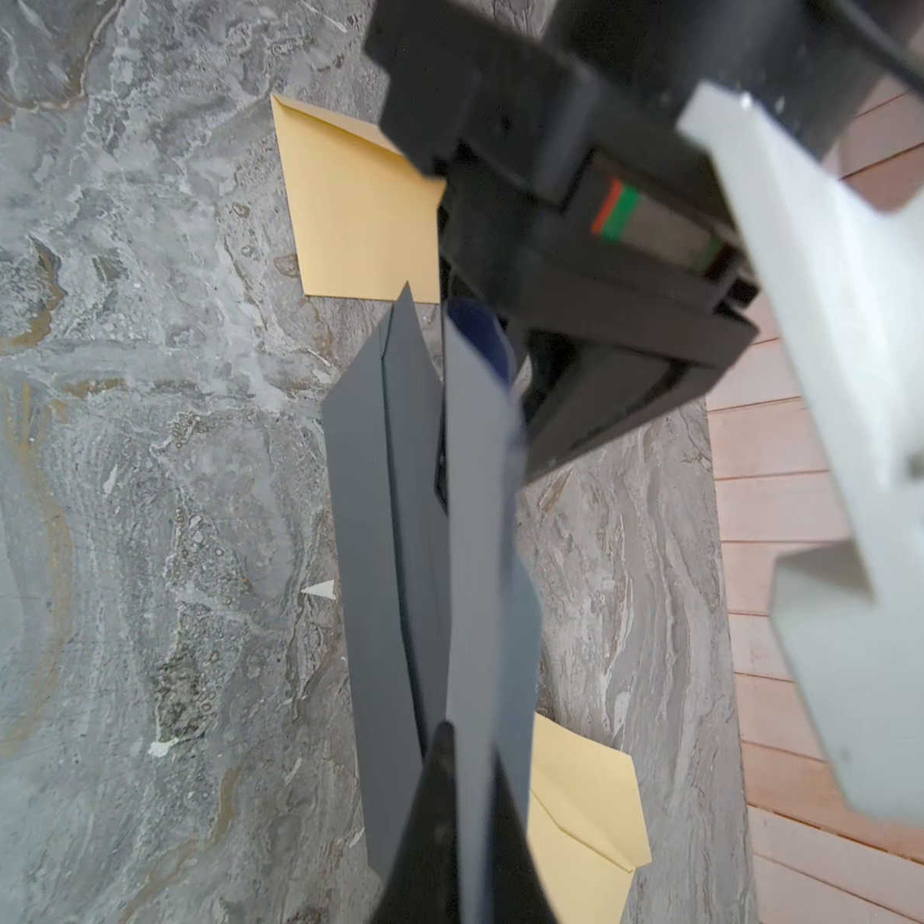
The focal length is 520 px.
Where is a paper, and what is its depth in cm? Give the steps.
Position in the image: (365, 203)
Edges: (351, 297), (358, 120)
Span in the image = sqrt((358 - 351)**2 + (297 - 120)**2) = 177 px
Actual span ~ 10.9 cm
Depth = focal length * actual span / span in the image = 520 * 10.9 / 177 = 32.0 cm
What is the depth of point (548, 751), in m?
0.371
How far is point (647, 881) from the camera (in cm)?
44.0
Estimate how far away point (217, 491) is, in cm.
25.5
